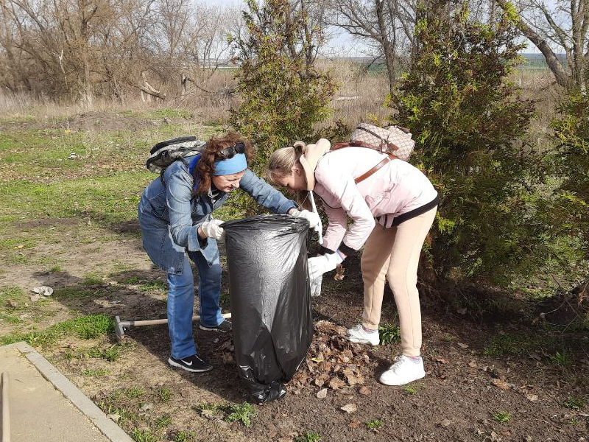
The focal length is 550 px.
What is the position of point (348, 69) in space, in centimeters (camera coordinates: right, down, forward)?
(224, -627, 2259)

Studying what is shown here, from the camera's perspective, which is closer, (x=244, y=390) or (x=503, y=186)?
(x=244, y=390)

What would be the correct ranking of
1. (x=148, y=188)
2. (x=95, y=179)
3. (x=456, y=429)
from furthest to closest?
(x=95, y=179), (x=148, y=188), (x=456, y=429)

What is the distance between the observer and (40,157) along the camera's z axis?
13.2 meters

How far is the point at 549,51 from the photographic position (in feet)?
50.7

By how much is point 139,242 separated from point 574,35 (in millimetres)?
11766

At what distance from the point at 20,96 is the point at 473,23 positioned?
27630 millimetres

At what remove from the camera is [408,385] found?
3.25m

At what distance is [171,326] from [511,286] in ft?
8.07

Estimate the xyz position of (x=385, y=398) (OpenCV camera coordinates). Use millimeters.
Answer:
(518, 1013, 3107)

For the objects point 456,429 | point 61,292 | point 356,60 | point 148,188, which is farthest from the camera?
point 356,60

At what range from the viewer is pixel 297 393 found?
316 centimetres

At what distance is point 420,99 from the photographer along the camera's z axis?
3.96m

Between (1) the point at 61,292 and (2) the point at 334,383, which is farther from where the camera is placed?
(1) the point at 61,292

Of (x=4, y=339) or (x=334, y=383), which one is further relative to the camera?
(x=4, y=339)

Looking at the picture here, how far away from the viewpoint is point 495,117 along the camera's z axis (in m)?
3.83

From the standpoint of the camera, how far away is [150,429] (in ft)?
9.34

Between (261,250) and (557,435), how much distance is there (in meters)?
1.77

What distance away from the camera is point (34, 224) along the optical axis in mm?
7496

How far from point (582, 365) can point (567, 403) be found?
1.57ft

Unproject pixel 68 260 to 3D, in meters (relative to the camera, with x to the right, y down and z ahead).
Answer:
(-2.49, 0.43, 5.99)

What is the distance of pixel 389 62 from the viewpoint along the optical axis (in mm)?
17828

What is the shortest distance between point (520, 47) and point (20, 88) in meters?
31.2
